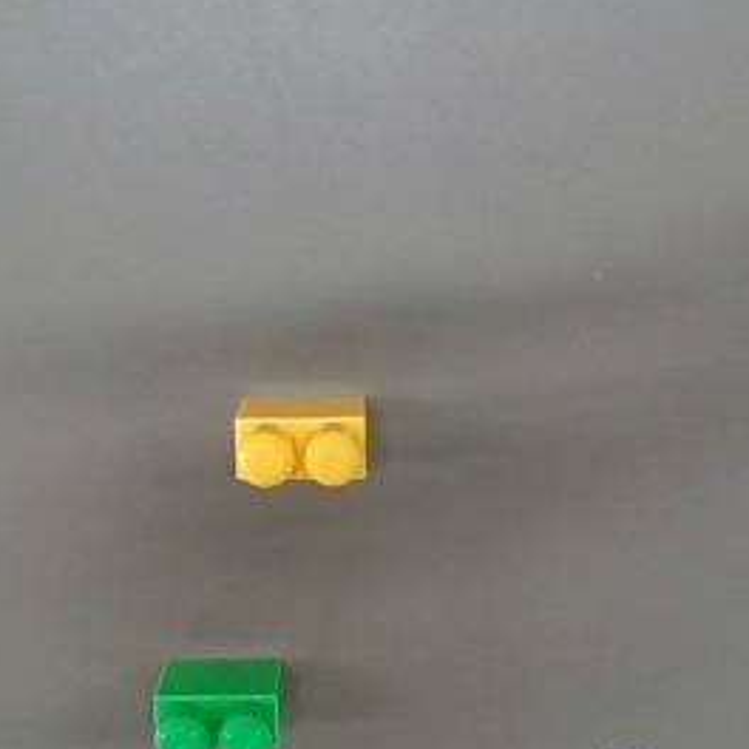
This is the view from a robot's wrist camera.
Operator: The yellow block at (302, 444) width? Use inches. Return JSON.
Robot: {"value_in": 1.6}
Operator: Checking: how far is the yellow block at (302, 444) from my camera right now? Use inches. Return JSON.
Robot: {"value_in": 20.3}
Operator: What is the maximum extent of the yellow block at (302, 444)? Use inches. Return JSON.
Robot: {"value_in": 2.3}
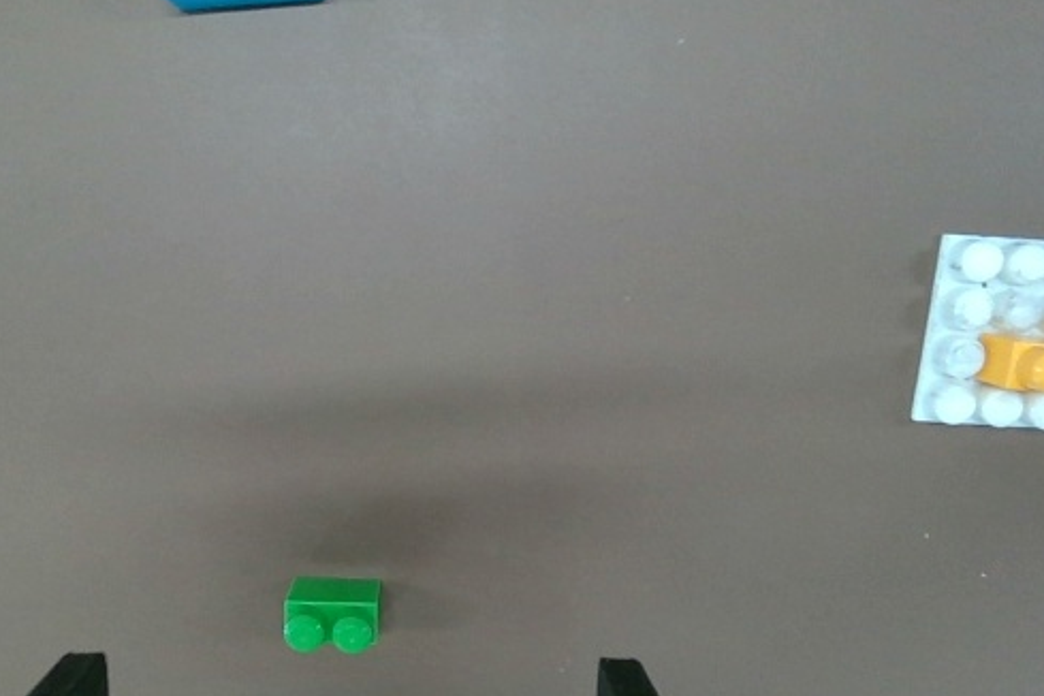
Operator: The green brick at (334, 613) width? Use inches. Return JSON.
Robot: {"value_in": 2.5}
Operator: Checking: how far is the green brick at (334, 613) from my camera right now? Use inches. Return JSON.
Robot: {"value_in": 21.7}
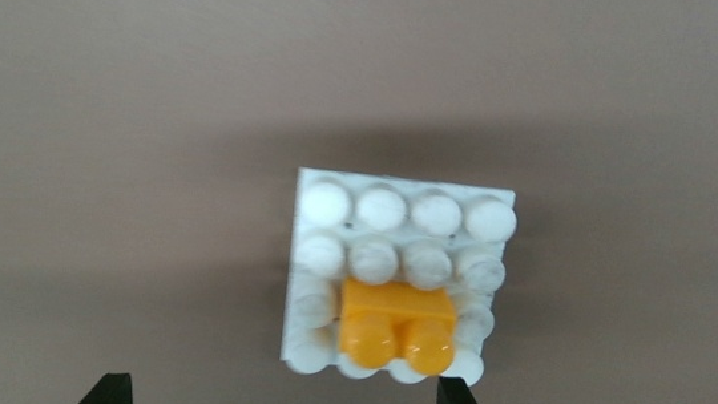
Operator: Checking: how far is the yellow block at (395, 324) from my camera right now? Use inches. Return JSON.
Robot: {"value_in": 11.3}
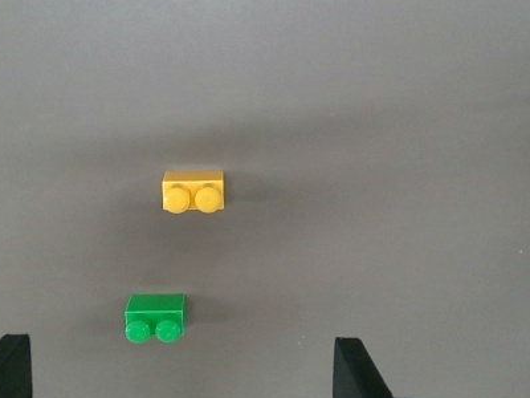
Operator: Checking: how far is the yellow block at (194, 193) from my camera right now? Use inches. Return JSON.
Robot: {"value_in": 20.4}
